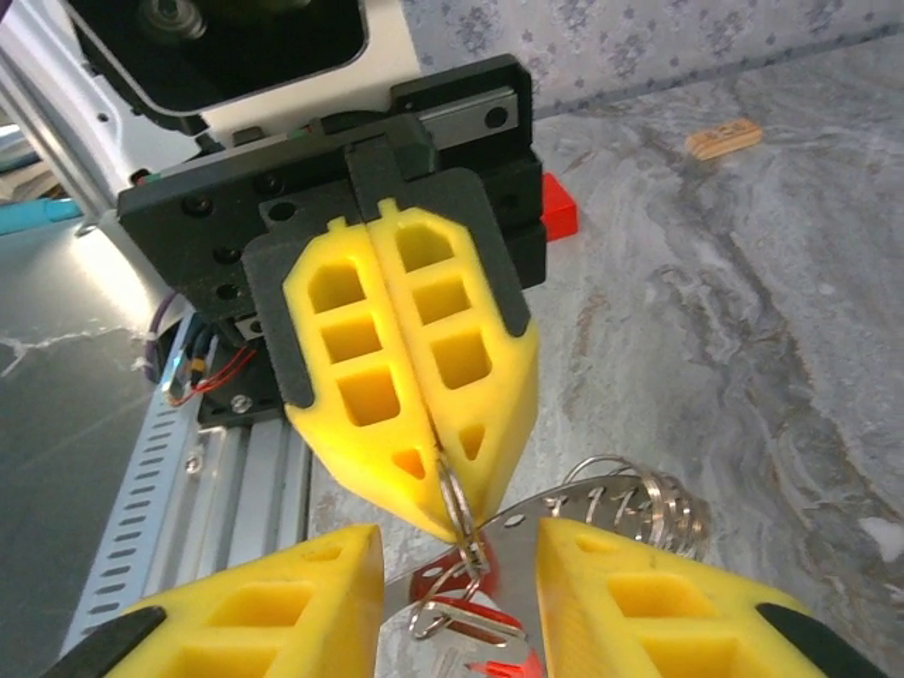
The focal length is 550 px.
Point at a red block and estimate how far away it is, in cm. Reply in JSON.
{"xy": [560, 211], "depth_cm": 45.7}
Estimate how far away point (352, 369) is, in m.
0.104
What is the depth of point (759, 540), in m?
0.272
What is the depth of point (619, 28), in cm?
62.7
